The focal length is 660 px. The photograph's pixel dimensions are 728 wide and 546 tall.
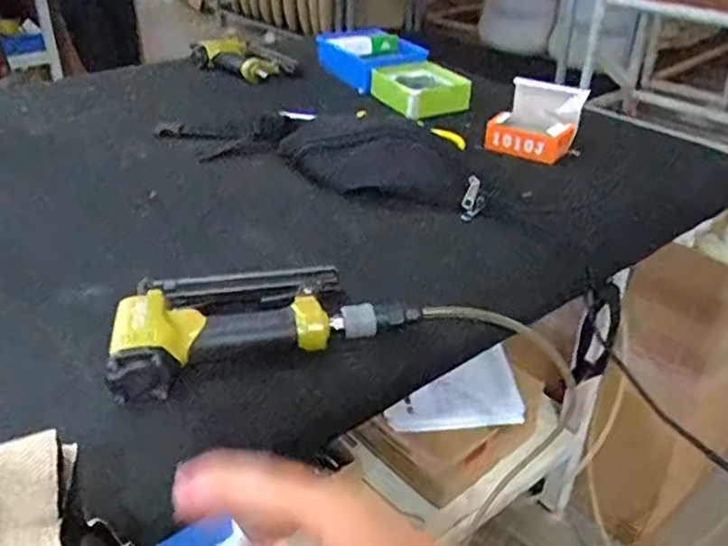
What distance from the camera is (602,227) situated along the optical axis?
110.2 cm

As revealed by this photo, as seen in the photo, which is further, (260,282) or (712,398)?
(712,398)

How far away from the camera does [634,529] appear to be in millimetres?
1185

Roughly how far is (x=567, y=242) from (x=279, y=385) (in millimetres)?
713

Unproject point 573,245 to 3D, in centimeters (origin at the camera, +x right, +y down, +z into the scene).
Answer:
(35.6, -4.7, 112.4)

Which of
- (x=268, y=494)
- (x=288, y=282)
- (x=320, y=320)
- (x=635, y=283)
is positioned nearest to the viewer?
(x=268, y=494)

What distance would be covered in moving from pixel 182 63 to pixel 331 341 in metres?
0.893

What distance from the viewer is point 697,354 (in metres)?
1.136

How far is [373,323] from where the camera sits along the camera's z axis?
564 millimetres

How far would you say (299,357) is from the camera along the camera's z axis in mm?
547

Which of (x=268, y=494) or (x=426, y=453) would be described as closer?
(x=268, y=494)

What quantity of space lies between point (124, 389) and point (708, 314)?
922 mm

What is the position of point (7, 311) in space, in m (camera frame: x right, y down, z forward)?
(-0.321, 0.035, 0.596)

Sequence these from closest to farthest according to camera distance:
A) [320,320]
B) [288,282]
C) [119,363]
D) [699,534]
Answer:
[119,363] < [320,320] < [288,282] < [699,534]

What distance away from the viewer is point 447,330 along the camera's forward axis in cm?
59.8

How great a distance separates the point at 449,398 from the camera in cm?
107.2

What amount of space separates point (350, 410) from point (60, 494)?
0.308 meters

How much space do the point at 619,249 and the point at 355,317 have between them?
28.87 inches

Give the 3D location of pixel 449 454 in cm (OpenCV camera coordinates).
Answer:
(13.4, 28.4, 103.6)

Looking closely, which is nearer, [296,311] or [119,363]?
[119,363]

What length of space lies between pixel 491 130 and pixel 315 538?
2.309ft

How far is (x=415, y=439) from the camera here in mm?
1038

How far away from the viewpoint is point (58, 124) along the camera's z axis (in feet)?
3.293
